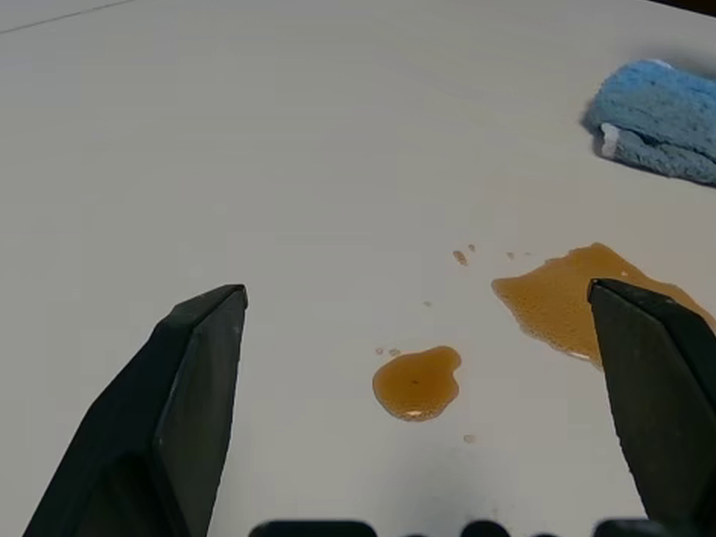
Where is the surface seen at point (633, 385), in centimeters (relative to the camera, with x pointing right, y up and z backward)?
(4.7, -2.0, -10.1)

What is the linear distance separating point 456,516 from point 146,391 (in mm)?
134

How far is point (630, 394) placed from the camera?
102 millimetres

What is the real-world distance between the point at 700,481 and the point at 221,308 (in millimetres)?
80

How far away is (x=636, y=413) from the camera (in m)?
0.100

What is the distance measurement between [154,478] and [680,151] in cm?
39.3

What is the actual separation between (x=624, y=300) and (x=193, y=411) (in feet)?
0.250

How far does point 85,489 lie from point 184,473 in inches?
0.64

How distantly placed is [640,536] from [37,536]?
0.066 meters

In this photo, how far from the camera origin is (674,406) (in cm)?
8.8

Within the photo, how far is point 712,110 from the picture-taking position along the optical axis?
39.5 centimetres

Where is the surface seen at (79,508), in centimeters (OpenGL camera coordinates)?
(-3.2, -2.8, -6.9)

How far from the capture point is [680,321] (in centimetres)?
9.5

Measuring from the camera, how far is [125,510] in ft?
0.254

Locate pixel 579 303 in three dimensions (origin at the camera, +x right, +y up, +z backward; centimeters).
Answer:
(10.3, -1.6, -27.5)

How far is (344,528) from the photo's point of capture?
0.065 m

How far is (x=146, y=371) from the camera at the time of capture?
89 mm

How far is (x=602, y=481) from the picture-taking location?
0.203 m
